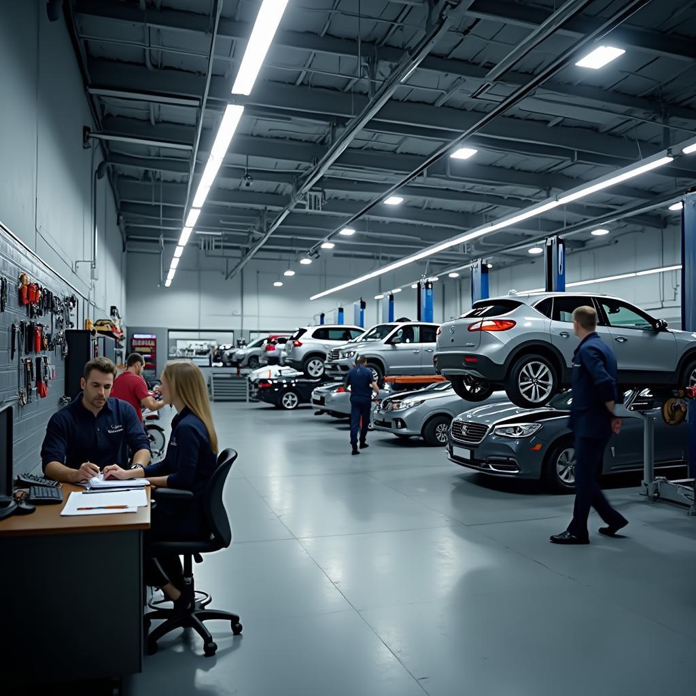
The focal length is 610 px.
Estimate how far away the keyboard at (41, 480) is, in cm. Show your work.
Opposite edges: (15, 483), (59, 483)
True size across the line of sight ≈ 22.8 cm
Apparent size = 59 - 15 = 44 px
Distance = focal length * true size / apparent size = 610 * 22.8 / 44 = 316.1 cm
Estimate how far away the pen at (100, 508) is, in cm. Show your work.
Opposite edges: (76, 509), (130, 507)
True size across the line of sight ≈ 24.4 cm
Apparent size = sqrt((130 - 76)^2 + (509 - 507)^2) = 54 px
Distance = focal length * true size / apparent size = 610 * 24.4 / 54 = 275.6 cm
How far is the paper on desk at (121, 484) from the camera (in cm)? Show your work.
Opposite edges: (86, 482), (149, 482)
True size across the line of sight ≈ 33.2 cm
Apparent size = 149 - 86 = 63 px
Distance = focal length * true size / apparent size = 610 * 33.2 / 63 = 321.5 cm
